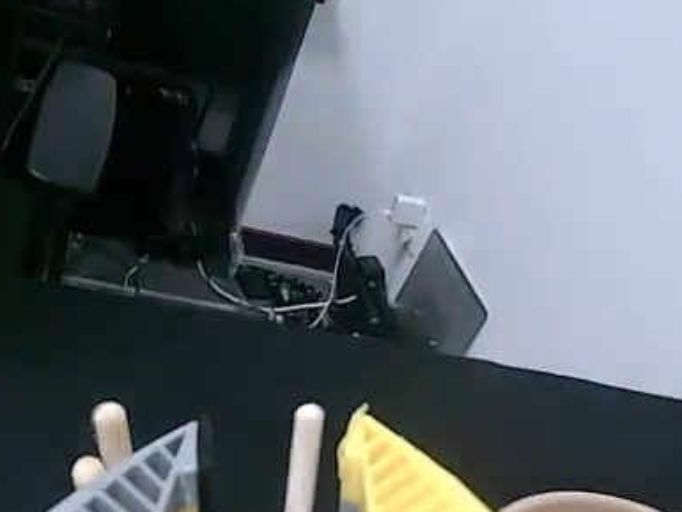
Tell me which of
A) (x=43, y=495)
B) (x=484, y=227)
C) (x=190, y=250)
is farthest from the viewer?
(x=190, y=250)

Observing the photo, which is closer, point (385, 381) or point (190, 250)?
point (385, 381)

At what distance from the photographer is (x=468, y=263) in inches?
50.45

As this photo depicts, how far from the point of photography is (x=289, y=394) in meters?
0.473

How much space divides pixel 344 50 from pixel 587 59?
0.680 meters

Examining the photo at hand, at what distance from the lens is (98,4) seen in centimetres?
123.4

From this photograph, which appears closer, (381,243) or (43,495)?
(43,495)

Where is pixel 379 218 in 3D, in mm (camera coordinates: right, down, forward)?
(74, -71, 1564)

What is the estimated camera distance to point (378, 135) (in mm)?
1590

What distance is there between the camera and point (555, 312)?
1097mm

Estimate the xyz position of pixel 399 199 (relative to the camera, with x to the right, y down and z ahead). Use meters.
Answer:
(0.105, -0.103, 1.492)

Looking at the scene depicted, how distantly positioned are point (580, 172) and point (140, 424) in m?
0.820

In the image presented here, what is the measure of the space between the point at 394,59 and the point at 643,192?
68.9 cm

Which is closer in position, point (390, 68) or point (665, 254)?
point (665, 254)

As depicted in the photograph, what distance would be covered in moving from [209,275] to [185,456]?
1.632 metres

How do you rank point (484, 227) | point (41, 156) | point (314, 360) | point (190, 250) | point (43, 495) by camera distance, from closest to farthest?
point (43, 495), point (314, 360), point (41, 156), point (484, 227), point (190, 250)

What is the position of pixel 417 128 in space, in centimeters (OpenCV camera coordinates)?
(13.4, -22.7, 147.4)

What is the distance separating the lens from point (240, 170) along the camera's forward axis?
5.777 feet

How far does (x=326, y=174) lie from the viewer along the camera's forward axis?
1.701 meters

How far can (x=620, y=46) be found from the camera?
1.066 meters

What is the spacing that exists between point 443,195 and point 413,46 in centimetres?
31.9

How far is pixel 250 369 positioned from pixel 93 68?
509mm

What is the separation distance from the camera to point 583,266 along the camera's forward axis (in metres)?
1.065
